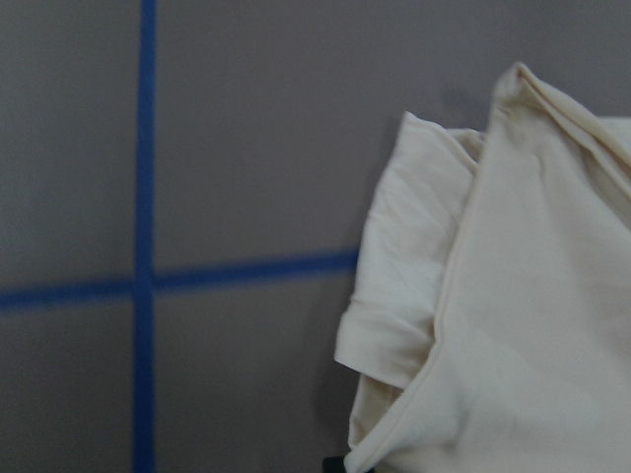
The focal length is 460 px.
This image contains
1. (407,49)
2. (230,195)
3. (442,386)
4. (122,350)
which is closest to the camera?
(442,386)

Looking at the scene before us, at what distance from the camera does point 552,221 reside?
23.0 cm

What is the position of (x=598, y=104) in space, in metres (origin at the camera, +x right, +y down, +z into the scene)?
(0.154, -0.073, 0.248)

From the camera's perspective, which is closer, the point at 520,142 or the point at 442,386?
the point at 442,386

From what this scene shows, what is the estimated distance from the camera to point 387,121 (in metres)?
0.249

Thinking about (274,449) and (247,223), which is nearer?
(274,449)

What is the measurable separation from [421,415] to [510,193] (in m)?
0.121

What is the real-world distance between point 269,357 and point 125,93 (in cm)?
16.4

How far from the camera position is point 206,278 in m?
0.224

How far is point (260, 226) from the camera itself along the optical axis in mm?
232

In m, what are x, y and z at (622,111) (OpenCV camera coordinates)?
(0.166, -0.069, 0.247)

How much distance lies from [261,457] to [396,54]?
0.221m

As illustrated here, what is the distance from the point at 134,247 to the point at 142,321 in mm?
37

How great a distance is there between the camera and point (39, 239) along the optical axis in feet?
0.743

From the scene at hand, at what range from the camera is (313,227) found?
0.758ft

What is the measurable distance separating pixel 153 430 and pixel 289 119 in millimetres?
168

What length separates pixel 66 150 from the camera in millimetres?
241

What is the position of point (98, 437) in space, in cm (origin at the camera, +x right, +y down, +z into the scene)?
(-9.8, 8.9, 20.5)

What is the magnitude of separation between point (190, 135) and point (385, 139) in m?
0.104

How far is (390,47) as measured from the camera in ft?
0.856

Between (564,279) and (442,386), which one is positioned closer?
(442,386)

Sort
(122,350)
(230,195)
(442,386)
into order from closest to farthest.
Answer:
(442,386)
(122,350)
(230,195)

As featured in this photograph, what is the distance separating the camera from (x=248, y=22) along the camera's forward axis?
0.265m
